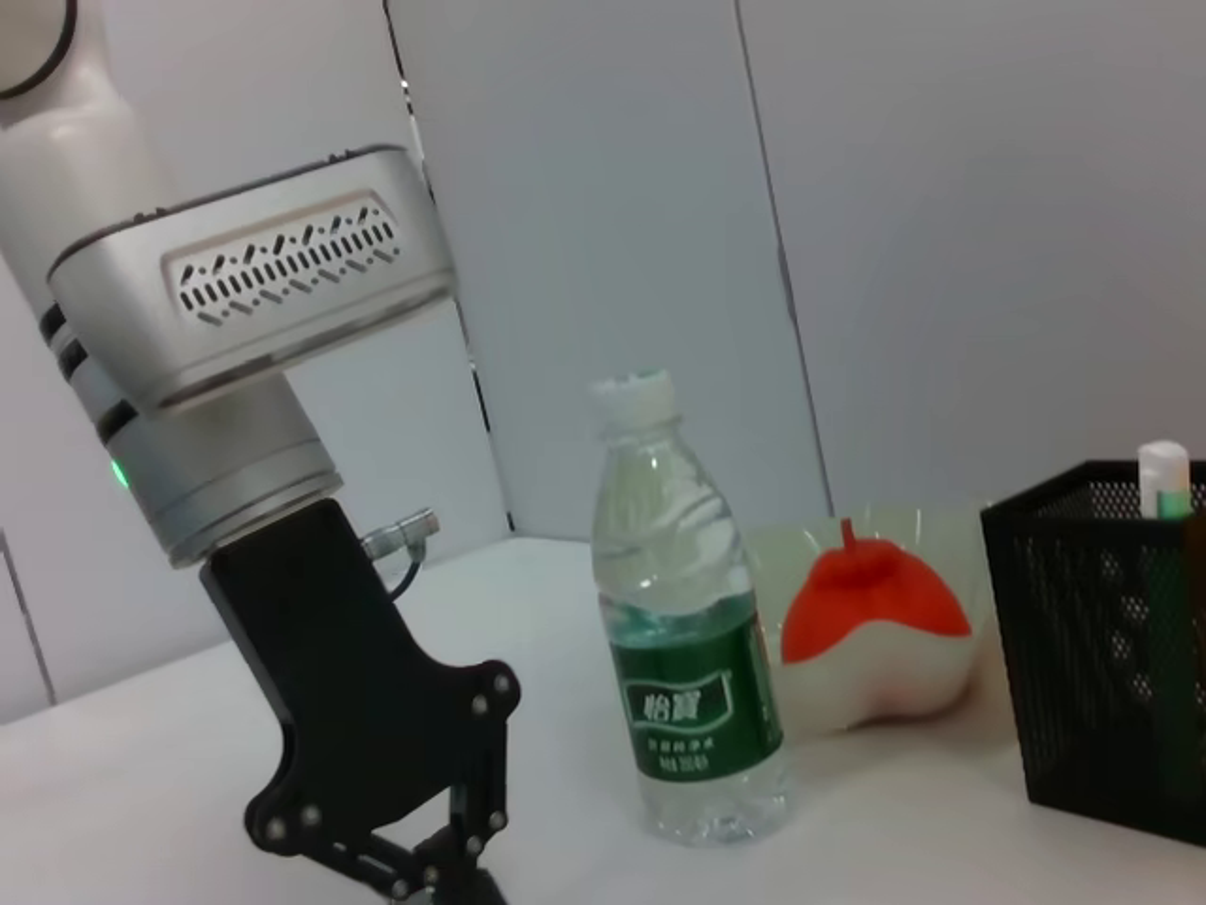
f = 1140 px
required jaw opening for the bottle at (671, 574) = 5.7 centimetres
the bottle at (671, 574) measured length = 17.7 centimetres
